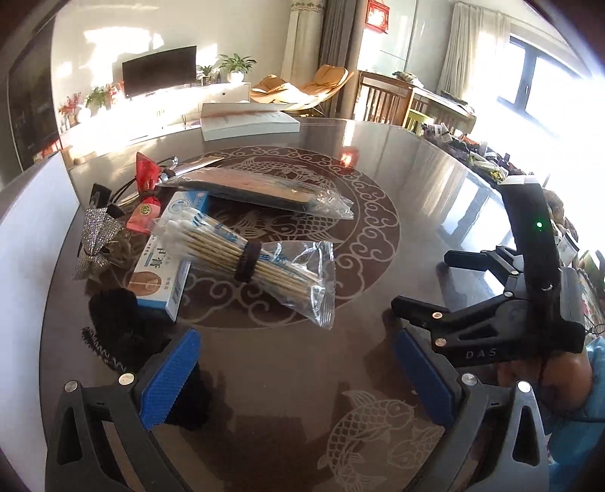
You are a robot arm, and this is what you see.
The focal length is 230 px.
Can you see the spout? No.
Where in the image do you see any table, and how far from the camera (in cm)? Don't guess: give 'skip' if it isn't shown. <378, 273>, 20 centimeters
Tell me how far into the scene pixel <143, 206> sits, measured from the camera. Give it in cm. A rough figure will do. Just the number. 19
